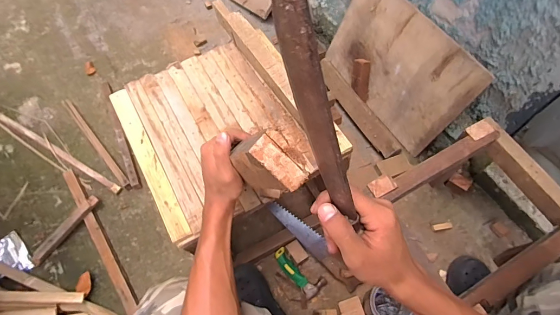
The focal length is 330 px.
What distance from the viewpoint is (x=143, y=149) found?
2.221 ft

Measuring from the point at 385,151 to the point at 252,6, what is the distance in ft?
2.560

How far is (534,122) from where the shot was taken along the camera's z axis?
853 millimetres

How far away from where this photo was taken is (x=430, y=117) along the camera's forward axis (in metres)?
1.025

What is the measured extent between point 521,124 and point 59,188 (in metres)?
1.397

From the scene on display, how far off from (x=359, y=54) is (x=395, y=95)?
0.199 metres

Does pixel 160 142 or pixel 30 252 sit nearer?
pixel 160 142

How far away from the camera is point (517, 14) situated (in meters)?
0.732

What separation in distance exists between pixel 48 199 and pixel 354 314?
99.4 centimetres

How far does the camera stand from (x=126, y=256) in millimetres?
985

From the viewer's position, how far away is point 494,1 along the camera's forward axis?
2.507 ft

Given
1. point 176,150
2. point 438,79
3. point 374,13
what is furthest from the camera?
point 374,13

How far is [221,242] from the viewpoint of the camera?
0.448 m

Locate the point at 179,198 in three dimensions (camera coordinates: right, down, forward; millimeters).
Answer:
(-188, 78, 629)

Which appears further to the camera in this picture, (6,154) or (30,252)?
(6,154)

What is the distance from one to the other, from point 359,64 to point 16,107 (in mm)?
1226

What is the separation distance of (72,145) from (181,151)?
702 mm

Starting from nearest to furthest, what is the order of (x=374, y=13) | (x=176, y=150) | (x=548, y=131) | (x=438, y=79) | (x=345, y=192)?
(x=345, y=192), (x=176, y=150), (x=548, y=131), (x=438, y=79), (x=374, y=13)

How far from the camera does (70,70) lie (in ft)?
4.330

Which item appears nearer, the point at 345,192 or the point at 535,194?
the point at 345,192

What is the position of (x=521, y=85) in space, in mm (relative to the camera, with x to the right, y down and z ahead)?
(606, -179, 824)

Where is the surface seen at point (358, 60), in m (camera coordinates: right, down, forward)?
(0.264, -0.326, 1.125)

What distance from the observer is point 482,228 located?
3.201 ft
